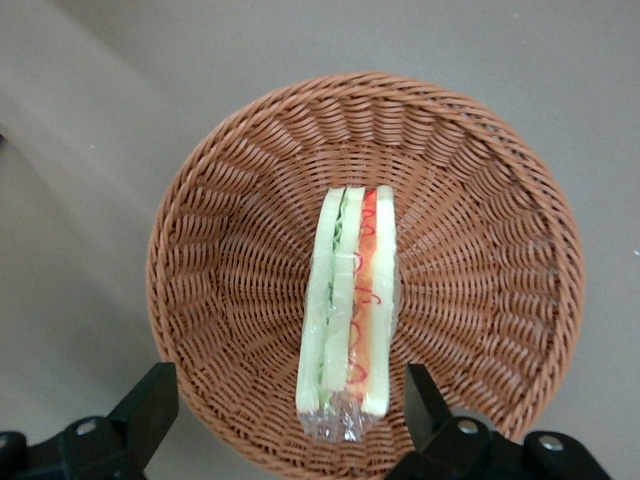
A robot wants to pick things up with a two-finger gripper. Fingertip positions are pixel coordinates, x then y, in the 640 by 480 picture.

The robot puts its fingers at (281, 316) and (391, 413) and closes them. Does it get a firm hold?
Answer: Yes

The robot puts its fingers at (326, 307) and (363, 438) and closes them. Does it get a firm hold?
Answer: No

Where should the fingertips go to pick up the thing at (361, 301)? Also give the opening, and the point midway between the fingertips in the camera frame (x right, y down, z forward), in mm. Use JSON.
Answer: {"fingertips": [[272, 327], [426, 327]], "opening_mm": 86, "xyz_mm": [14, 46, 218]}

